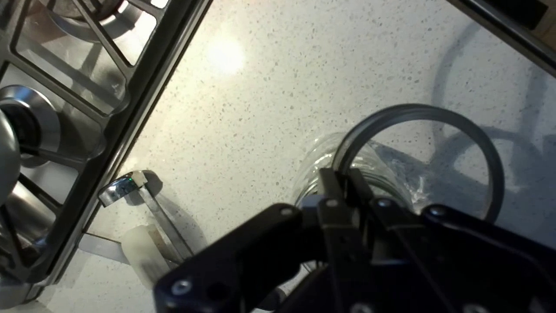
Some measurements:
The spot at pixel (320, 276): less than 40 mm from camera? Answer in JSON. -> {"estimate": false}
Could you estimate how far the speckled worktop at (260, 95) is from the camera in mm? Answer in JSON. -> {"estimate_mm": 365}
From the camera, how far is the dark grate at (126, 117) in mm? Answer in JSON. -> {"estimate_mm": 364}
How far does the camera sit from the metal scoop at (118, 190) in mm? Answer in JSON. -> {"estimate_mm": 362}
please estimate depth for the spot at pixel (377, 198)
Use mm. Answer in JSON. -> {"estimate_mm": 131}
